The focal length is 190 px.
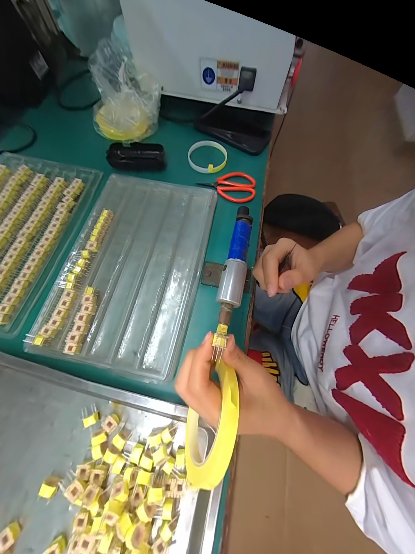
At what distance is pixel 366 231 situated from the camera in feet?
1.11

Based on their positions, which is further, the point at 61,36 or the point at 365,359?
the point at 61,36

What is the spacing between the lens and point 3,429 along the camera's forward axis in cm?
24.5

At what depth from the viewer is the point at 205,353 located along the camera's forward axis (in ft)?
0.55

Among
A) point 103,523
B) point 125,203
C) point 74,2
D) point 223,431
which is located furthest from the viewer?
point 74,2

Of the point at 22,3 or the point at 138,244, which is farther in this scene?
the point at 22,3

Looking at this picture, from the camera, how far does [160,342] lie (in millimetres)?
276

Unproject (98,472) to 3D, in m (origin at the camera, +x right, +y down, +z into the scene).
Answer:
(-0.127, 0.229, 0.224)

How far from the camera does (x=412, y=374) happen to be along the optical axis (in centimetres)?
21.1

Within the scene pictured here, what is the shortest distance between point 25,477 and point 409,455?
41.9 cm

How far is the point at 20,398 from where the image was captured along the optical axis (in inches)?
10.08

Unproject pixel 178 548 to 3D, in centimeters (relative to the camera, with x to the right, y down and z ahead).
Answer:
(-3.2, 29.8, 21.1)

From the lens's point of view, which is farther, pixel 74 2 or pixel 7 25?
pixel 74 2

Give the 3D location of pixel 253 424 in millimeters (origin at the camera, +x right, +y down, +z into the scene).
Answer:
(42, 136, 177)

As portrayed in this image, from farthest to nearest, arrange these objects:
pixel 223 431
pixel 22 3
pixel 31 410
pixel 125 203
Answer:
1. pixel 22 3
2. pixel 125 203
3. pixel 31 410
4. pixel 223 431

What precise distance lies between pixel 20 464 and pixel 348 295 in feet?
1.73

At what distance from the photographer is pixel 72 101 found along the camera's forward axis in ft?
1.47

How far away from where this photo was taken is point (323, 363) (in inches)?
12.86

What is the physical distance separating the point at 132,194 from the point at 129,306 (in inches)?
8.53

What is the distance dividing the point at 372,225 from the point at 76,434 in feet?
1.77

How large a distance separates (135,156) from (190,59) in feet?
0.64

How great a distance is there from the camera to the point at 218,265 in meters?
0.33

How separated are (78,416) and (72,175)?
0.42m
